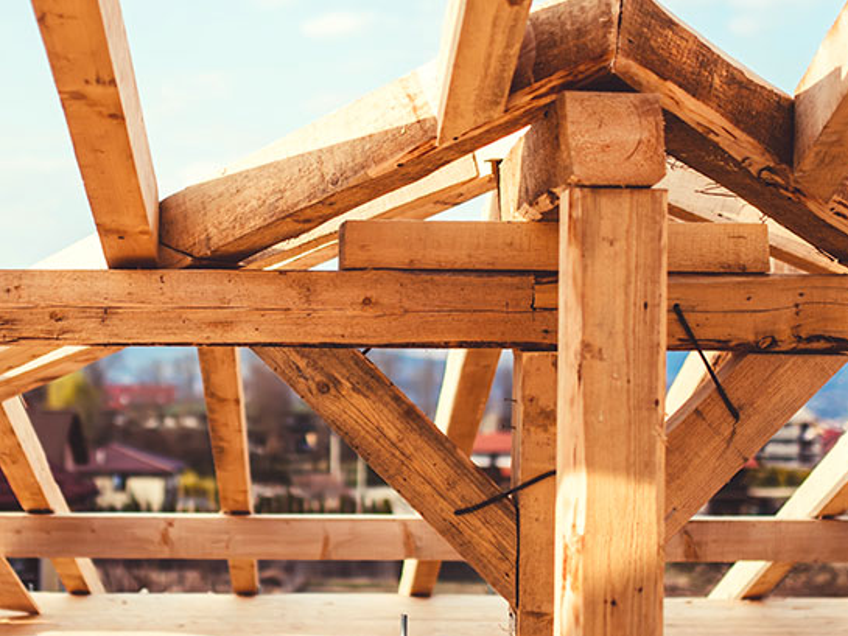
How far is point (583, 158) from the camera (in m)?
2.607
